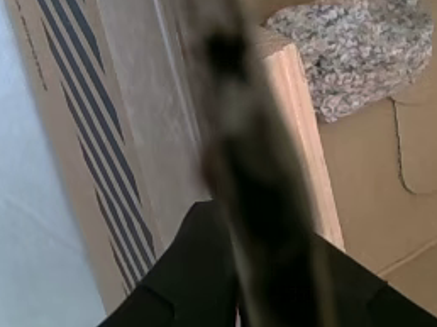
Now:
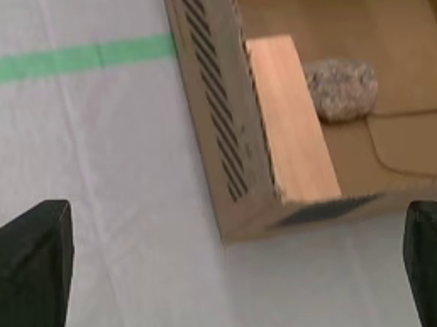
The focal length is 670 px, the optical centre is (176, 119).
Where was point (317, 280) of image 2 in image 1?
out of view
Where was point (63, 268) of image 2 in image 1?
on the gripper
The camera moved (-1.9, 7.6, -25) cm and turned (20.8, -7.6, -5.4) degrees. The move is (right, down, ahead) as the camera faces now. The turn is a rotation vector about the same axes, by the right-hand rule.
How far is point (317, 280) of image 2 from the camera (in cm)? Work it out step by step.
Same point in image 1: out of view, so can't triangulate
Estimated depth ≈ 45.9 cm
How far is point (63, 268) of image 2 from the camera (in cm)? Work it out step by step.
Same point in image 1: it moves with the camera, so can't triangulate
Estimated depth ≈ 10.0 cm
